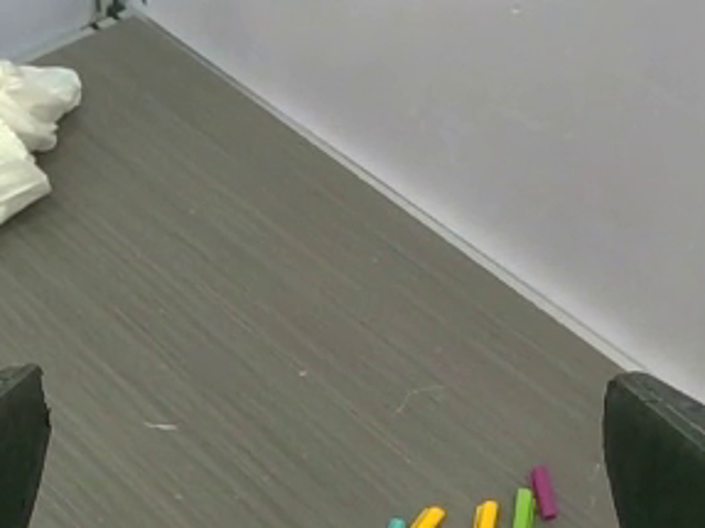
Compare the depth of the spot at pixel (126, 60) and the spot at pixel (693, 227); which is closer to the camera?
The spot at pixel (693, 227)
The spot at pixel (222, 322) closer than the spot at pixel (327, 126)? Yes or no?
Yes
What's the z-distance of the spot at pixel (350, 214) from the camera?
~918 mm
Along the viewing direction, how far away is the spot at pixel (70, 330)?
~784 mm
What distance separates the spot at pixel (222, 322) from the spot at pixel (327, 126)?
~266 mm
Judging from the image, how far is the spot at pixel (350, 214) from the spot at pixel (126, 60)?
~313 mm
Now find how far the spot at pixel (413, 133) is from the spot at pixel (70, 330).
~357 mm
